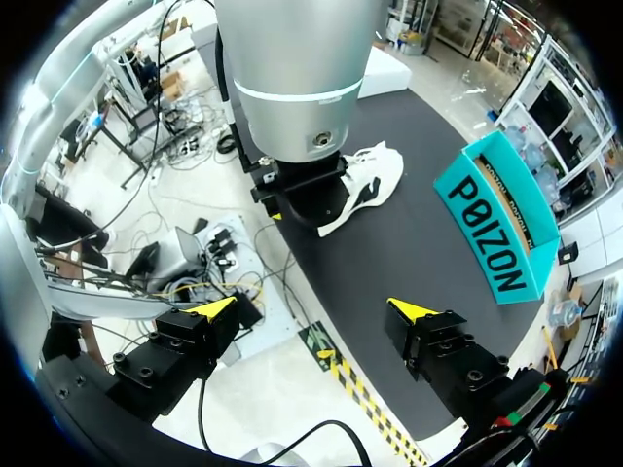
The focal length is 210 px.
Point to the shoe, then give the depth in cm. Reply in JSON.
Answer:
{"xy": [375, 180], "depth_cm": 41.2}

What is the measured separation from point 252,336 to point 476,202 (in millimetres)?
1125

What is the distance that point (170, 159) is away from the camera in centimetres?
148.4

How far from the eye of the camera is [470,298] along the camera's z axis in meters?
0.388

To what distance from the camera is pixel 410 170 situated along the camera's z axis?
1.633ft

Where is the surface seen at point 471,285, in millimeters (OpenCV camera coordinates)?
(405, 143, 397)

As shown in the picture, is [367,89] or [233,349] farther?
[233,349]

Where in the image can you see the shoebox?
(496, 229)

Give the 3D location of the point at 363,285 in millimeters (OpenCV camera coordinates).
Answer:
(106, 118, 414)

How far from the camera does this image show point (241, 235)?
1.132 meters

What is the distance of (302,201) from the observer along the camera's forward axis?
9.23 inches

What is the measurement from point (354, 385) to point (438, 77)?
3643 millimetres

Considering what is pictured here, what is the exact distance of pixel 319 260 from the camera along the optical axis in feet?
1.421

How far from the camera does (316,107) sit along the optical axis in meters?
0.116

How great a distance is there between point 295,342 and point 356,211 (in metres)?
0.923

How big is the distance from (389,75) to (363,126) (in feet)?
0.838

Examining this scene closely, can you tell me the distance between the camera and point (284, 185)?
22.7 cm

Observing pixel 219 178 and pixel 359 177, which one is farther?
pixel 219 178

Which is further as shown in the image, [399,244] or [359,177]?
[399,244]
